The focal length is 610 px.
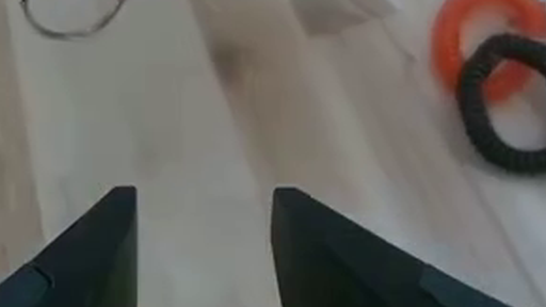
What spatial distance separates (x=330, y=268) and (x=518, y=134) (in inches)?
7.61

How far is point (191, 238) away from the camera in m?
0.239

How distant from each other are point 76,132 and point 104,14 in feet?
0.210

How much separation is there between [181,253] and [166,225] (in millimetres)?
13

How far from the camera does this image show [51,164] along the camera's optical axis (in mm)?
251

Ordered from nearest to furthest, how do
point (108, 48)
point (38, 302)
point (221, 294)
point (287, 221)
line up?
1. point (38, 302)
2. point (287, 221)
3. point (221, 294)
4. point (108, 48)

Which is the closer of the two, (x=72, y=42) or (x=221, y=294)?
(x=221, y=294)

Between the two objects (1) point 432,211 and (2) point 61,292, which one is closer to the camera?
(2) point 61,292

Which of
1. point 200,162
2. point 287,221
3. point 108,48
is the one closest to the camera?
point 287,221

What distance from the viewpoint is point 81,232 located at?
8.2 centimetres

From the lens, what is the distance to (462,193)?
0.247 meters

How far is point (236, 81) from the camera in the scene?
266 mm

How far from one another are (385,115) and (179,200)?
0.089 meters

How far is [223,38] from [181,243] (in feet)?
0.314

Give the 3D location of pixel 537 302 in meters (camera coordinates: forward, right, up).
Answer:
(0.231, 0.086, -0.049)

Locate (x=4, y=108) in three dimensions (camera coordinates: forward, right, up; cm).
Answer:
(26.2, -12.2, 2.0)

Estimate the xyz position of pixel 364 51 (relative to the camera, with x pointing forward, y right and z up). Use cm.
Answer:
(27.2, 3.8, 4.4)

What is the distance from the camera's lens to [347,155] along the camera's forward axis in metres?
0.252

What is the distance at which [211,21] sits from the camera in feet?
0.918

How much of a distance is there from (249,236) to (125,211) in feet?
0.489

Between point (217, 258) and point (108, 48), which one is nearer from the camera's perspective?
point (217, 258)

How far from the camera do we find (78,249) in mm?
77

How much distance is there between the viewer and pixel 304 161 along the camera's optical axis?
0.252 m
